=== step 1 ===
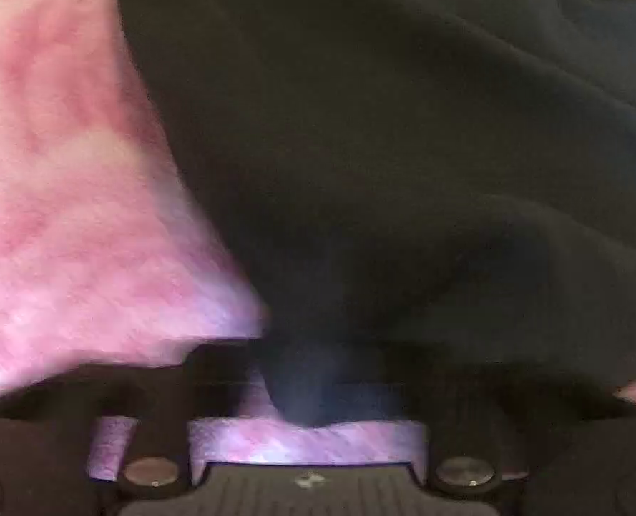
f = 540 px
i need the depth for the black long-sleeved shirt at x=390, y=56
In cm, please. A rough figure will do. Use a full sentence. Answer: By my estimate, the black long-sleeved shirt at x=390, y=56 is 20 cm from the camera.
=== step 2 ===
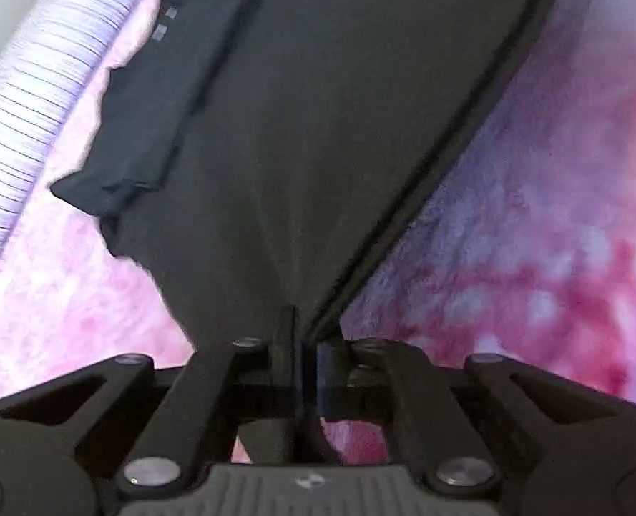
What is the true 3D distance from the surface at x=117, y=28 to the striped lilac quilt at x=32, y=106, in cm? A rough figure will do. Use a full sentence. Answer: As the crow flies, the surface at x=117, y=28 to the striped lilac quilt at x=32, y=106 is 19 cm.
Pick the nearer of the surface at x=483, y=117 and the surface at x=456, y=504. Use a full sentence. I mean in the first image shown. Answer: Of the surface at x=483, y=117 and the surface at x=456, y=504, the one in front from the camera's view is the surface at x=456, y=504.
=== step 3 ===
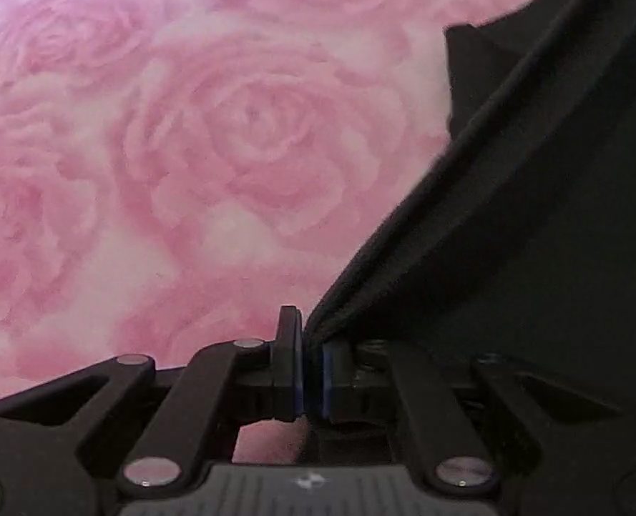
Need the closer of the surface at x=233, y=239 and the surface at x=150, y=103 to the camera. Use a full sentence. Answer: Of the two, the surface at x=233, y=239 and the surface at x=150, y=103, the one nearest the camera is the surface at x=233, y=239.
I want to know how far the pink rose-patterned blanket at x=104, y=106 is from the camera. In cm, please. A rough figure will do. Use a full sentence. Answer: Seen from the camera, the pink rose-patterned blanket at x=104, y=106 lies at a depth of 25 cm.
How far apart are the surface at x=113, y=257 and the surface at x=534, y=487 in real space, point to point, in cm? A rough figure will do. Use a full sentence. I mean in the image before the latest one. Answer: Going straight from the surface at x=113, y=257 to the surface at x=534, y=487 covers 44 cm.
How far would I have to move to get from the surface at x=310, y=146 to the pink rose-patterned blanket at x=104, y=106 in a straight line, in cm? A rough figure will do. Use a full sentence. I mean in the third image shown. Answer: Taking depth into account, the surface at x=310, y=146 and the pink rose-patterned blanket at x=104, y=106 are 11 cm apart.
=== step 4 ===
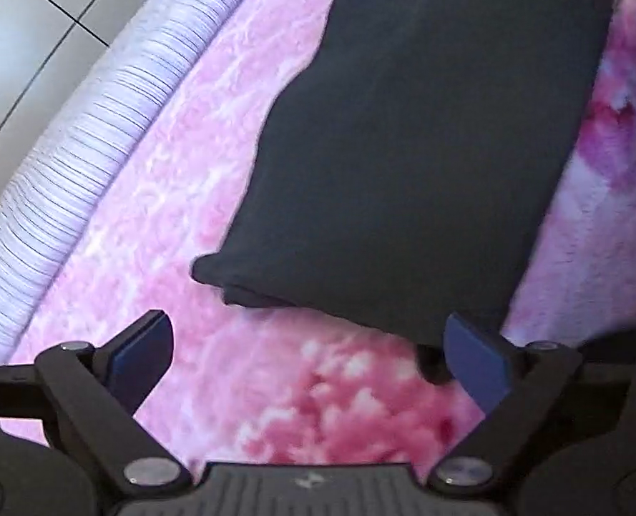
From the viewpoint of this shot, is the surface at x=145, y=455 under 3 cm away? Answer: No.
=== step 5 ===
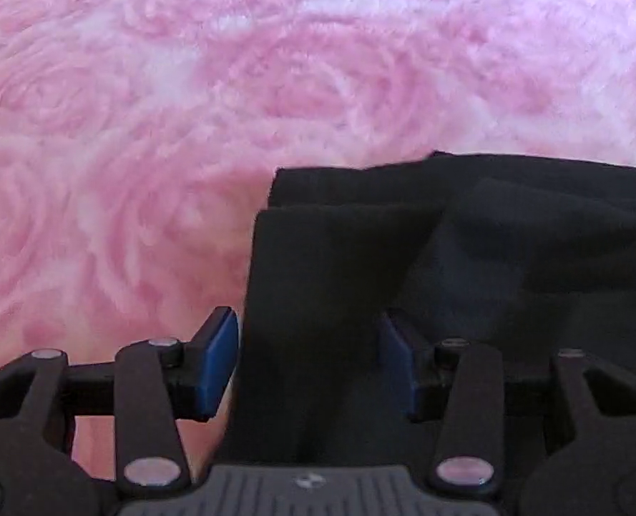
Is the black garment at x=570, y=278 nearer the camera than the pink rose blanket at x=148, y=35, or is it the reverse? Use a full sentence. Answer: For the black garment at x=570, y=278 versus the pink rose blanket at x=148, y=35, closer to the camera is the black garment.
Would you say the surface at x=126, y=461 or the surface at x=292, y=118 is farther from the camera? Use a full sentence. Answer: Of the surface at x=126, y=461 and the surface at x=292, y=118, the one sitting further away is the surface at x=292, y=118.
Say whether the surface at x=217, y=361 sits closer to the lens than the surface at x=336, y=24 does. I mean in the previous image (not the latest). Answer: Yes.
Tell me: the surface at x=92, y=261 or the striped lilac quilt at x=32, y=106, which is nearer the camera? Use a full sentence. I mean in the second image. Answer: When the surface at x=92, y=261 and the striped lilac quilt at x=32, y=106 are compared by distance to the camera, the closer is the surface at x=92, y=261.
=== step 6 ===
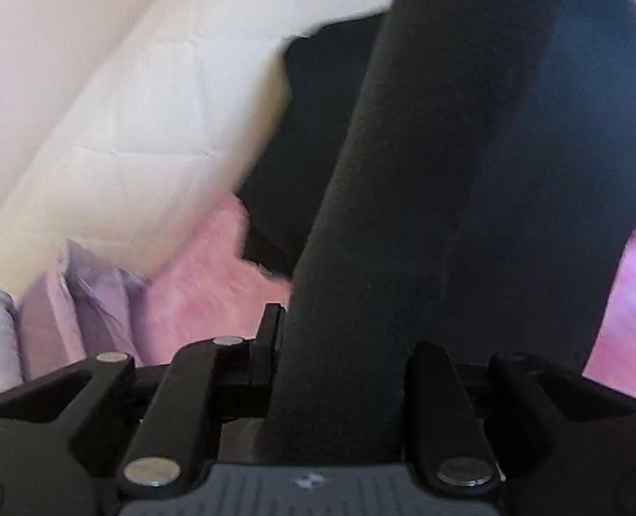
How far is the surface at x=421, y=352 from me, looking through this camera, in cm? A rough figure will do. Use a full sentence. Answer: The camera sees the surface at x=421, y=352 at a depth of 10 cm.
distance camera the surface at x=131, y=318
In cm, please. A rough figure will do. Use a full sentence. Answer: The image puts the surface at x=131, y=318 at a depth of 90 cm.
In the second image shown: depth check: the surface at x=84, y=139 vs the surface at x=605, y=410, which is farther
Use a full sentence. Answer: When the surface at x=84, y=139 and the surface at x=605, y=410 are compared by camera distance, the farther is the surface at x=84, y=139.
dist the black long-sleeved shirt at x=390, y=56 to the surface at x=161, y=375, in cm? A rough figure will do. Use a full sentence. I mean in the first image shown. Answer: A straight line from the black long-sleeved shirt at x=390, y=56 to the surface at x=161, y=375 would be 16 cm long.
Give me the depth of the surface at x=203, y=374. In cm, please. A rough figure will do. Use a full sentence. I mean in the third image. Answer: The z-distance from the camera to the surface at x=203, y=374 is 9 cm.
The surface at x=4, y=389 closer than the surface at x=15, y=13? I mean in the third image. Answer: Yes.
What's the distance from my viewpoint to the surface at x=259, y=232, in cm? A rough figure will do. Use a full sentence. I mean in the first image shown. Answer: Seen from the camera, the surface at x=259, y=232 lies at a depth of 18 cm.
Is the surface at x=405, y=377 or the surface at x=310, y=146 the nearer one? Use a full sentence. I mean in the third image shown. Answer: Weighing the surface at x=405, y=377 against the surface at x=310, y=146 for camera distance, the nearer is the surface at x=405, y=377.
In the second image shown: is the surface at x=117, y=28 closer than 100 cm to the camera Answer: Yes.
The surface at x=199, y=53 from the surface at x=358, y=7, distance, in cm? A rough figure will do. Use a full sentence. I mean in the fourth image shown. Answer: The distance separating the surface at x=199, y=53 and the surface at x=358, y=7 is roughly 50 cm.
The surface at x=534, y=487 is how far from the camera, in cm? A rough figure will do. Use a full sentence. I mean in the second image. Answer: Measured from the camera, the surface at x=534, y=487 is 6 cm away.
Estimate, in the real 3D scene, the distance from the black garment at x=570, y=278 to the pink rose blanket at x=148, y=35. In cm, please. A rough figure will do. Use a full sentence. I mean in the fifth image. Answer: The pink rose blanket at x=148, y=35 lies at a distance from the black garment at x=570, y=278 of about 27 cm.
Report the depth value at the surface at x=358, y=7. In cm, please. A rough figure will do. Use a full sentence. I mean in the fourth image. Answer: Looking through the camera, the surface at x=358, y=7 is about 54 cm away.
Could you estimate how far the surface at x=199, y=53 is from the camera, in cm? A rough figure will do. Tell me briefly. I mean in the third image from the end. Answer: The surface at x=199, y=53 sits 95 cm from the camera.
